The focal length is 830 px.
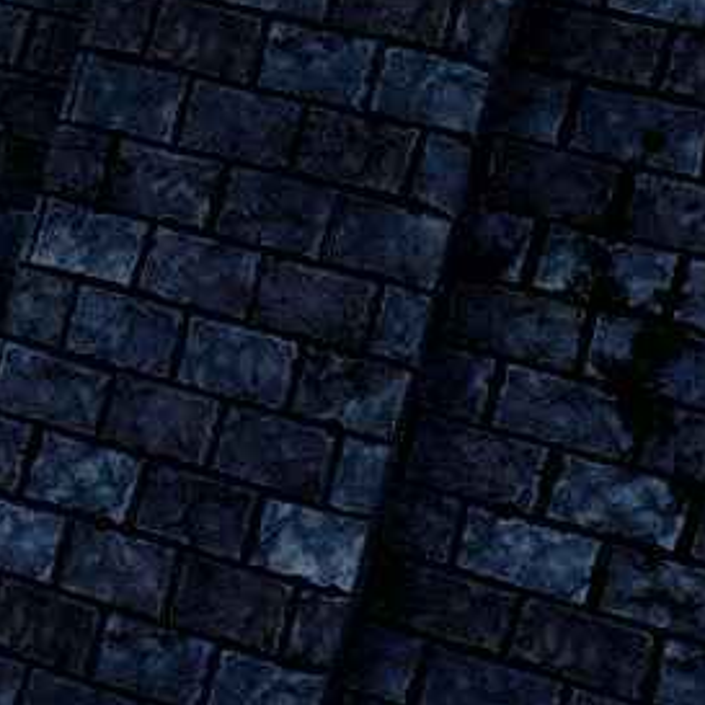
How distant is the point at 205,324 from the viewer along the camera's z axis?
202 cm

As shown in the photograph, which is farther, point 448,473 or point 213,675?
point 448,473

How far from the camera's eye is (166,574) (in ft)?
6.52

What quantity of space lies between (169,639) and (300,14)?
1.54m

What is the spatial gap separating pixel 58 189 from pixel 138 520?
0.84 m

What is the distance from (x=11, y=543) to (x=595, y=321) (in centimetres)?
158

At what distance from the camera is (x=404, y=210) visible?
1.97 metres

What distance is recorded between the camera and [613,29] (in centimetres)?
222

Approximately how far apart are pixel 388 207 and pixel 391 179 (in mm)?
69

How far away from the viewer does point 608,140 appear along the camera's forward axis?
7.20ft

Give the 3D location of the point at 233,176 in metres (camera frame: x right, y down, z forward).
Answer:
(-0.28, -0.42, 2.04)

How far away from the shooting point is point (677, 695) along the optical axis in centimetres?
206

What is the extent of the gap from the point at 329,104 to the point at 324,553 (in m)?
1.07

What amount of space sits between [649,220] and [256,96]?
41.7 inches

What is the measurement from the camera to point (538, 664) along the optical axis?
6.94ft

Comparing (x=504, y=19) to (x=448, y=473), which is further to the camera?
(x=448, y=473)

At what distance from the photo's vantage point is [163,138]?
207 cm

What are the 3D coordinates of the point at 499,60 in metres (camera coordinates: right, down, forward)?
(0.39, -0.76, 2.17)

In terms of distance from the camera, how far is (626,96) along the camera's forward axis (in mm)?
2197

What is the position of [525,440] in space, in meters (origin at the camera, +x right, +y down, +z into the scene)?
(0.46, 0.23, 2.17)
